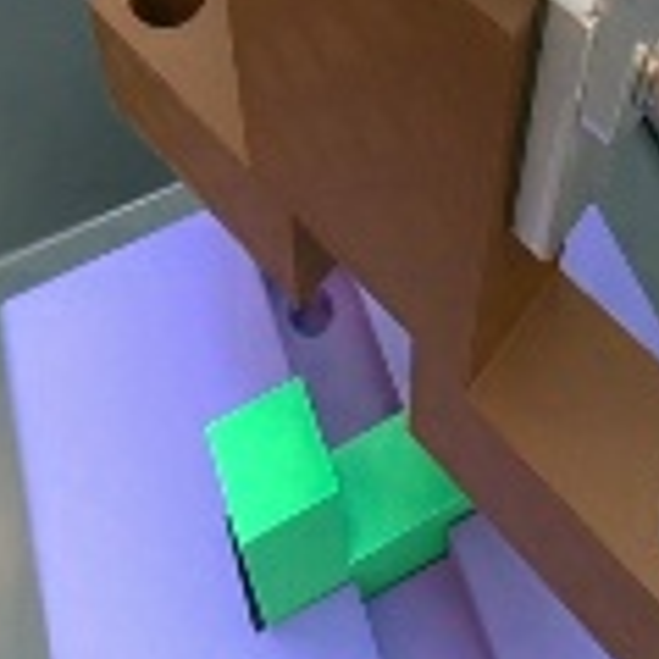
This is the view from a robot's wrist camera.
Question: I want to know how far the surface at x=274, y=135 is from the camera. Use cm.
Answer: about 17.3 cm

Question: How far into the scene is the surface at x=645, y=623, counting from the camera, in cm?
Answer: about 15.9 cm

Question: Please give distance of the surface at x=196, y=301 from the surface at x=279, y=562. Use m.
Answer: about 0.107 m

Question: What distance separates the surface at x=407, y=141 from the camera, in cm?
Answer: about 13.7 cm

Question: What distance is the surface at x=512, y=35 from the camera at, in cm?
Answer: about 10.6 cm

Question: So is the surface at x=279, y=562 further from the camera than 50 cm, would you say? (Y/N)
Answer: N

